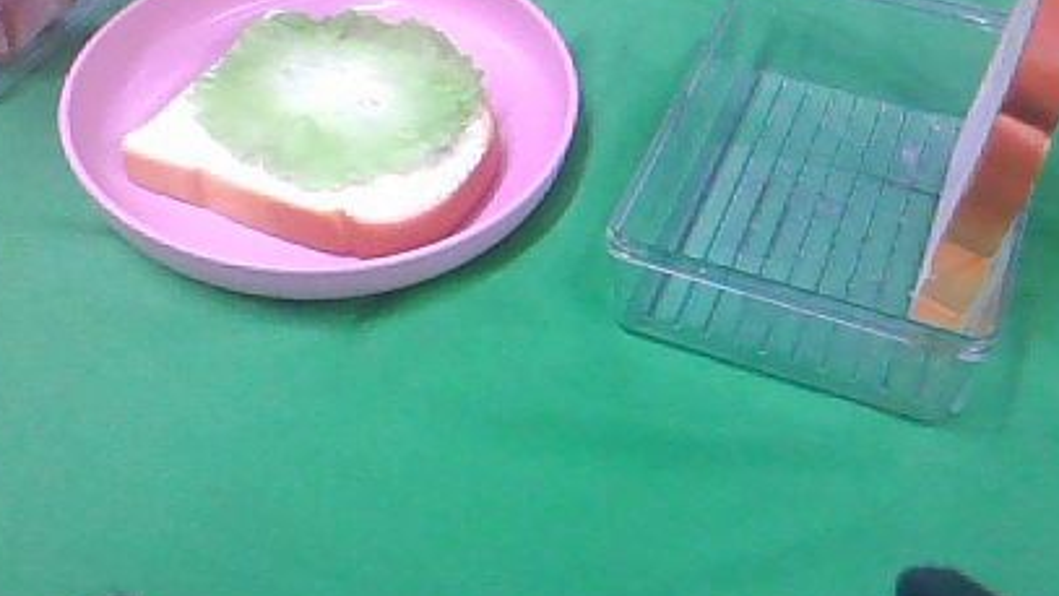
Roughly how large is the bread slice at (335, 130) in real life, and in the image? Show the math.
Physical size ≈ 13.1 cm
Edges: (176, 101), (498, 160)
Size in the image = √((498 − 176)² + (160 − 101)²) = 327 px
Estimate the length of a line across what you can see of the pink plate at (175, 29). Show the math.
Physical size ≈ 20.1 cm
Edges: (61, 121), (573, 121)
Size in the image = 573 − 61 = 512 px
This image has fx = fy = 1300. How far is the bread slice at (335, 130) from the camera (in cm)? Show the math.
Distance from the camera = focal length × physical size ÷ size in the image = 1300 × 13.1 ÷ 327 = 52.1 cm
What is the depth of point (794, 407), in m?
0.452
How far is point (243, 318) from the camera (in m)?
0.479
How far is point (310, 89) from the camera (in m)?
0.521
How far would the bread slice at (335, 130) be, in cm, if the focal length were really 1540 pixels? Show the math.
Distance from the camera = focal length × physical size ÷ size in the image = 1540 × 13.1 ÷ 327 = 61.7 cm
